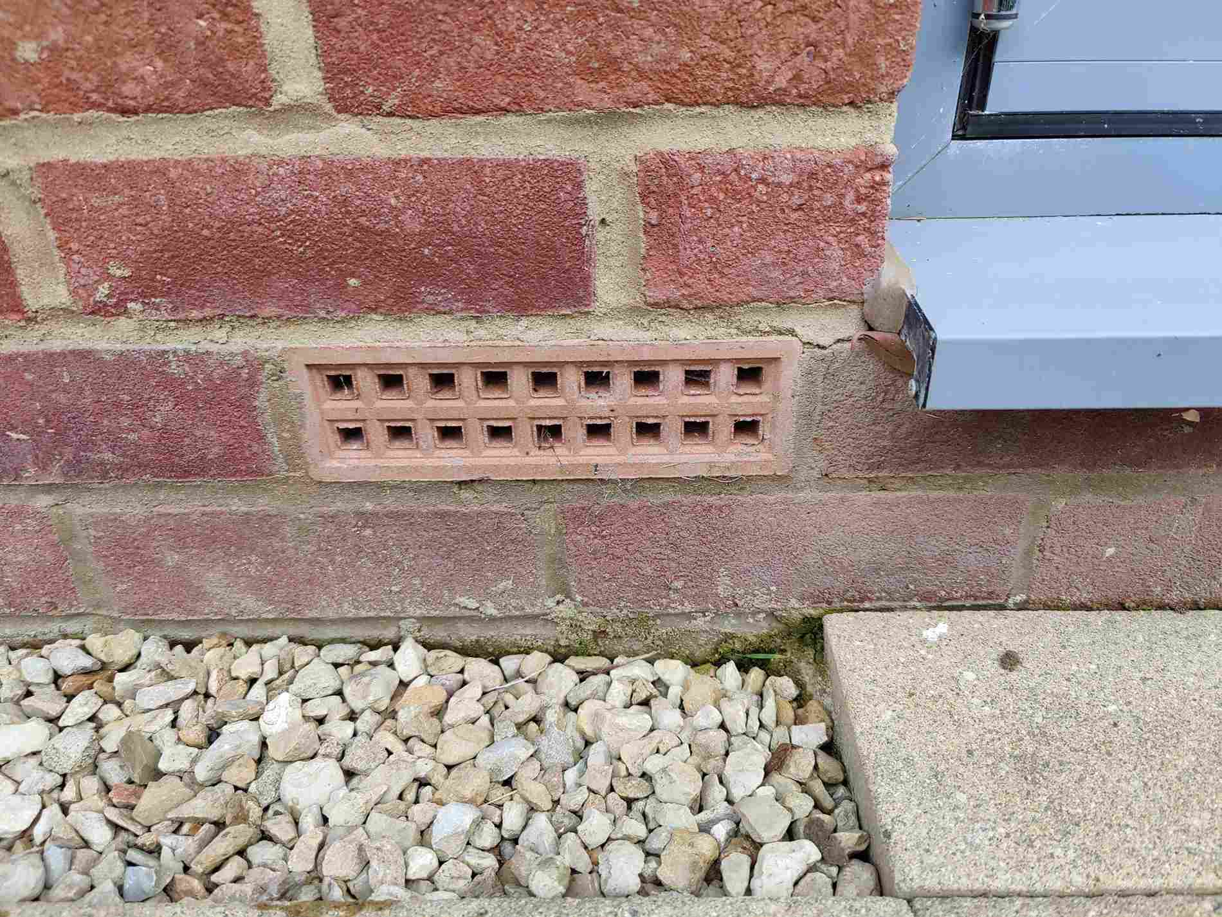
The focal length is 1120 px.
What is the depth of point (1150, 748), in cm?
44.8
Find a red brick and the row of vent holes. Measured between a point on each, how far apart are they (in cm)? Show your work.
Red brick: at (320, 236), depth ≈ 43.9 cm
Row of vent holes: at (550, 380), depth ≈ 48.4 cm
Difference in the image plane ≈ 10.2 cm
Depth difference = 48.4 − 43.9 = 4.5 cm
Total distance = √(difference in the image plane² + depth difference²) = √(10.2² + 4.5²) = 11.1 cm
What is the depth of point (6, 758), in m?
0.495
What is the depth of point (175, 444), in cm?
48.5
